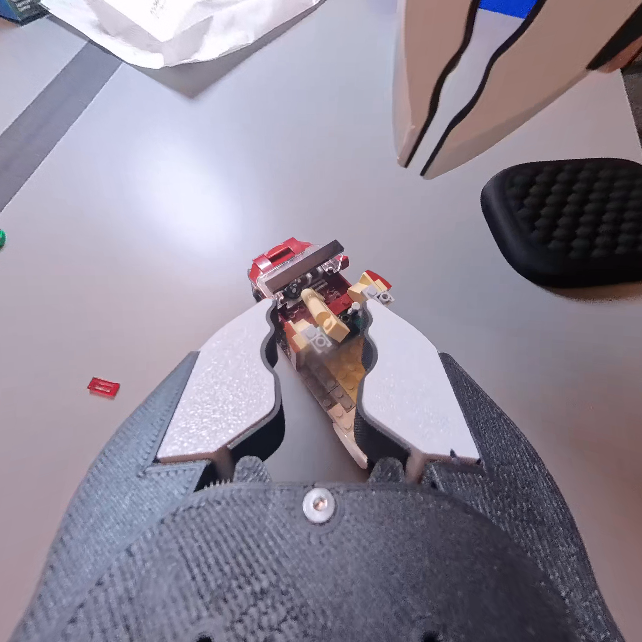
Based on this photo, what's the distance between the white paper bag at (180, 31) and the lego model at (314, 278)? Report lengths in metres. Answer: About 0.305 m.
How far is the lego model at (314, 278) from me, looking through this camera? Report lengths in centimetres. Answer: Maybe 16.2 cm.
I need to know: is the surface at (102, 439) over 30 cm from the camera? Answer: No
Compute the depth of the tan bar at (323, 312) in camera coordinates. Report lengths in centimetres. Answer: 13.7 cm from the camera.
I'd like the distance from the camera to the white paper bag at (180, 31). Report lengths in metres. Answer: 0.262 m or so.
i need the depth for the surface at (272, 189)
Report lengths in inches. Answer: The camera is 9.5 in from the surface at (272, 189).
